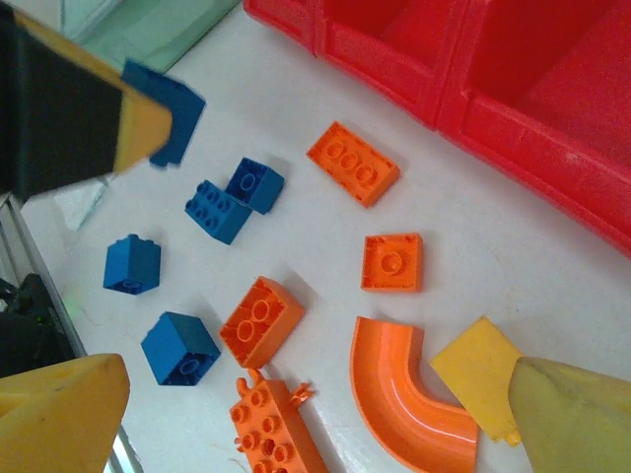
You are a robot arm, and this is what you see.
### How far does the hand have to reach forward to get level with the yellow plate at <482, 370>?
about 4.8 centimeters

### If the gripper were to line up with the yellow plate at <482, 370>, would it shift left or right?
right

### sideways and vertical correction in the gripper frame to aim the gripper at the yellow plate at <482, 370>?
right: 6.7 centimeters and down: 4.7 centimeters

